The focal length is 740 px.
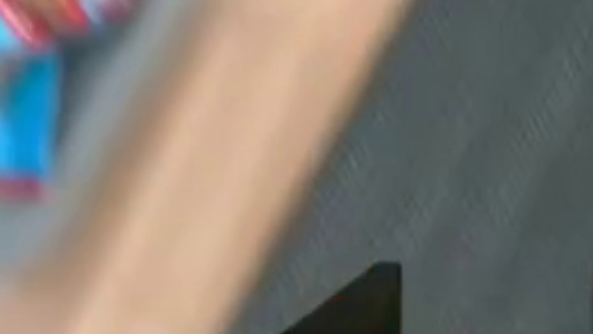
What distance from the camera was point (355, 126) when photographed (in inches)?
14.08

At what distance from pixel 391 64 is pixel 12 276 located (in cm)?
19.9

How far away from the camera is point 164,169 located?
1.163 feet

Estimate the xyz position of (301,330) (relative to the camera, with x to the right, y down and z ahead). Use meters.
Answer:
(0.001, 0.018, 0.082)

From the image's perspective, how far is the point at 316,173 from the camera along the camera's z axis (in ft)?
1.161

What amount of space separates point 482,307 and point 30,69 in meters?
0.228

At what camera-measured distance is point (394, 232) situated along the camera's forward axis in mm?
349

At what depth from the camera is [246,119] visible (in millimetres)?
359

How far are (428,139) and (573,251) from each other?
0.090m

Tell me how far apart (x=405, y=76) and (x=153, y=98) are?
12.1cm

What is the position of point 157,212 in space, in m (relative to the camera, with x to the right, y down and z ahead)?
(-0.062, 0.021, 0.351)

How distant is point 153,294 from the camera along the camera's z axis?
34.5 cm

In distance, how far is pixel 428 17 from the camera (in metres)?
0.367

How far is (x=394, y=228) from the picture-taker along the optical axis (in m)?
0.349

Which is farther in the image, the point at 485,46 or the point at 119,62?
the point at 485,46

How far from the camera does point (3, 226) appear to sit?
1.115ft

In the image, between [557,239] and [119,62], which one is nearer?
[119,62]

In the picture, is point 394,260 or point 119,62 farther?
point 394,260

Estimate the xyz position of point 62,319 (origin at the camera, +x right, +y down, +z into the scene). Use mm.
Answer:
(-102, 67, 344)

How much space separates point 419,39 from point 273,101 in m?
0.079

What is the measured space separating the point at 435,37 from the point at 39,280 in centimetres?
21.7
